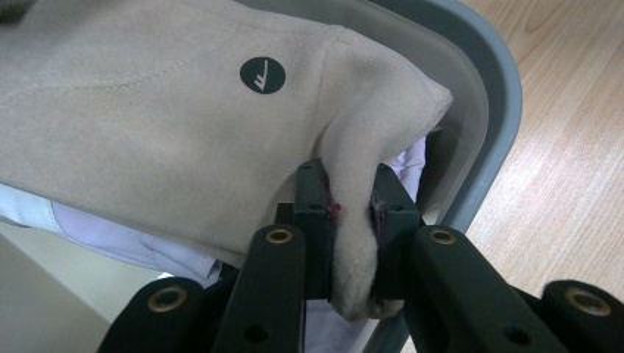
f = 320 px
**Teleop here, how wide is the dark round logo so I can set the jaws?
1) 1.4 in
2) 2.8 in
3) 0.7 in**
3

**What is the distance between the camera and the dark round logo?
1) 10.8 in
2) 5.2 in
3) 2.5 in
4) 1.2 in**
2

